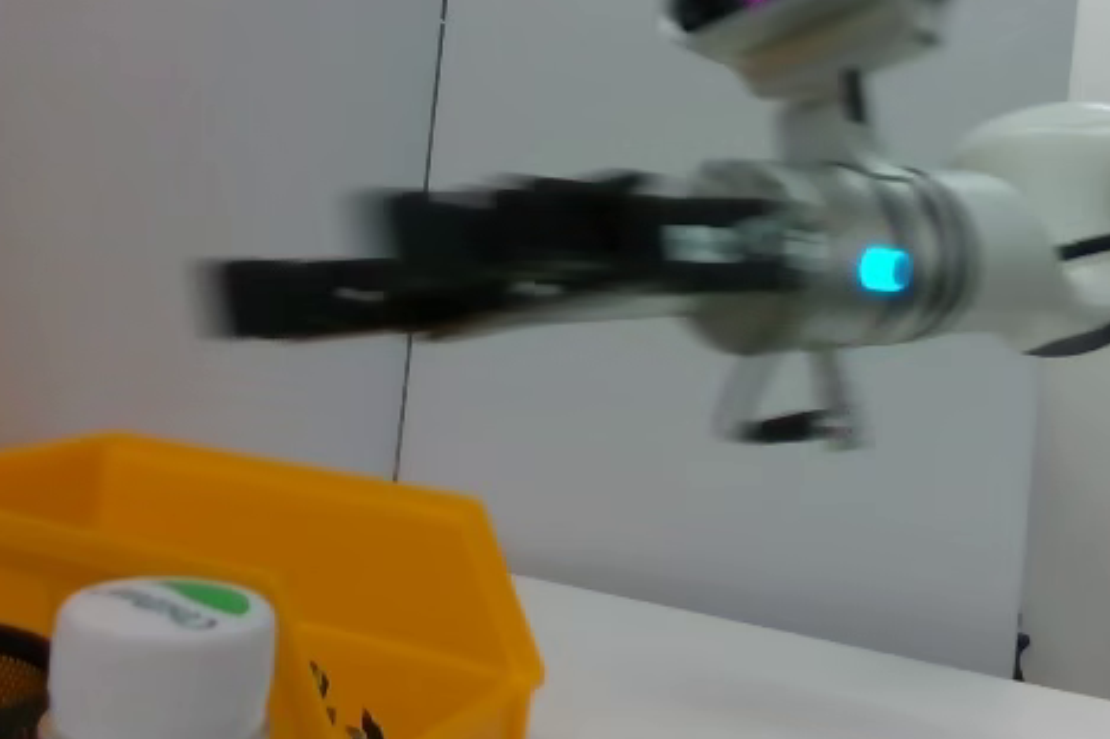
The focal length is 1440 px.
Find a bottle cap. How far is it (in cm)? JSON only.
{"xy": [159, 633], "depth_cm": 20.3}
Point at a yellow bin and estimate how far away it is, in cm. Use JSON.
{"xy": [209, 522], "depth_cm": 60.9}
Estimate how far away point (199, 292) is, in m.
0.731
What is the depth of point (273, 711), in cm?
43.3
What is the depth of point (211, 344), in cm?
74.8
